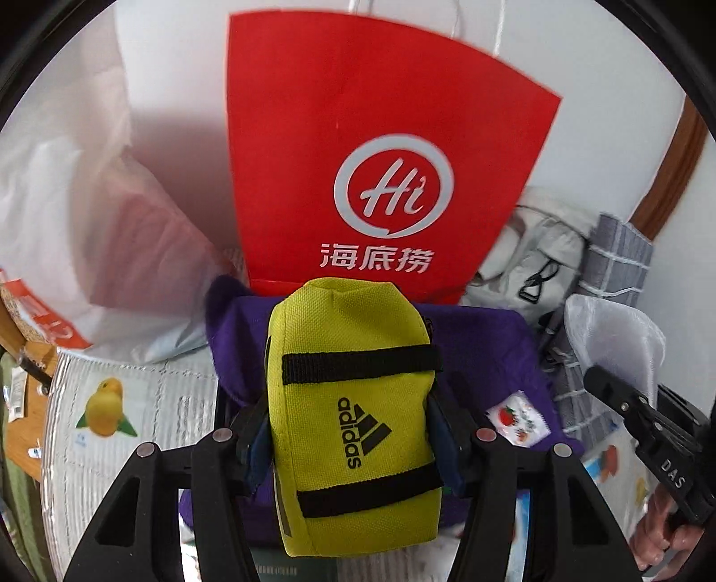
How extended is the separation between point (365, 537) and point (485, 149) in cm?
22.5

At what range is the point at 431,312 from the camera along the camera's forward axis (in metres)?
0.281

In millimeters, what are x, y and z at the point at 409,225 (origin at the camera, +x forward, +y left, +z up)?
(203, -43, 66)

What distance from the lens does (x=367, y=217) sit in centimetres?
19.4

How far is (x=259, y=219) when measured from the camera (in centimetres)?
18.8

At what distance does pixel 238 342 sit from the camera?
8.91 inches

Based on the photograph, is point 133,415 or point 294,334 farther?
point 133,415

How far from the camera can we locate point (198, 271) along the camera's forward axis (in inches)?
8.28

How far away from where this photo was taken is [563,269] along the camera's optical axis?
25.5cm

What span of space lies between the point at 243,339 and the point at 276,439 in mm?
168

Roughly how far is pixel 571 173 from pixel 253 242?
443mm

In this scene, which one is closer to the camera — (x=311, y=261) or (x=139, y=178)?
(x=139, y=178)

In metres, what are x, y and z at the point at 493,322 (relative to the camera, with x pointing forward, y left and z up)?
(0.295, -0.164, -0.013)

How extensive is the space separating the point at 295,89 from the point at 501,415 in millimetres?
329

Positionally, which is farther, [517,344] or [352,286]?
[517,344]

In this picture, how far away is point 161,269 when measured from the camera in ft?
0.543

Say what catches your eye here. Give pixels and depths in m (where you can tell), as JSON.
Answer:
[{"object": "red paper bag", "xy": [381, 148], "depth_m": 0.150}, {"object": "bed", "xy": [112, 452]}, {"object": "yellow pouch", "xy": [354, 403], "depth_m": 0.091}, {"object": "white plastic bag", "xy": [76, 211]}, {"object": "purple bag", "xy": [483, 349], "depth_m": 0.292}]

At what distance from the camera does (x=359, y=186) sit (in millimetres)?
172
